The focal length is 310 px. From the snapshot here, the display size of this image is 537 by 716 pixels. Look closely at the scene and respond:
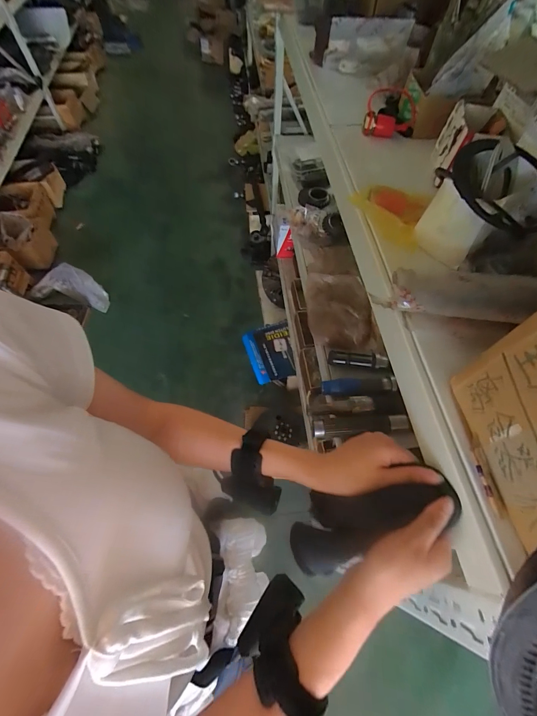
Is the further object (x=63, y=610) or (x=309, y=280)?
(x=309, y=280)

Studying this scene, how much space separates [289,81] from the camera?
1.052 metres

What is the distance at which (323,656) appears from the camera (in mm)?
245

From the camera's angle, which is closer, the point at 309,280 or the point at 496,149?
the point at 496,149

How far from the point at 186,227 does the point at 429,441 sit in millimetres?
1971

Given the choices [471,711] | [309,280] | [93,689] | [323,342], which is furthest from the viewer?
[471,711]

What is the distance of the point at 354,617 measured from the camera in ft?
0.824

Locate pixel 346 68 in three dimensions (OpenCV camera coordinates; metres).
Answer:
(0.159, -0.595, 0.629)

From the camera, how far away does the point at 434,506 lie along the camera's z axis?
28.6cm

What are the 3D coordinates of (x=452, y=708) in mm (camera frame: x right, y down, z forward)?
(621, 1184, 1068)

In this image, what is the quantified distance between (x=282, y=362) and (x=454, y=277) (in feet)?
3.534

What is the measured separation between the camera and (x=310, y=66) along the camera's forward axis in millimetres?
676

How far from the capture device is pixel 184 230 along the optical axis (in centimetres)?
193.3

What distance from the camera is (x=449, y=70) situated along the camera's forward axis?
0.430m

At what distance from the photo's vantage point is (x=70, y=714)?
5.57 inches

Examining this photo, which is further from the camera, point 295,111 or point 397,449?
point 295,111

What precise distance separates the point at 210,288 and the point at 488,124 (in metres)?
1.488

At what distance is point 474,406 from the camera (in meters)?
0.285

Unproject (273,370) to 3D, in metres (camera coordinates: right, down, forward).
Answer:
(0.025, 0.053, 1.373)

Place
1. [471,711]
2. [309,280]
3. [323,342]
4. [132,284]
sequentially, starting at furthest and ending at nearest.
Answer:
1. [132,284]
2. [471,711]
3. [309,280]
4. [323,342]

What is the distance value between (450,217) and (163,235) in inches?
74.41

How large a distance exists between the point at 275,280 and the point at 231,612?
4.612ft

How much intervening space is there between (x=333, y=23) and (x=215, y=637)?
91.7 centimetres
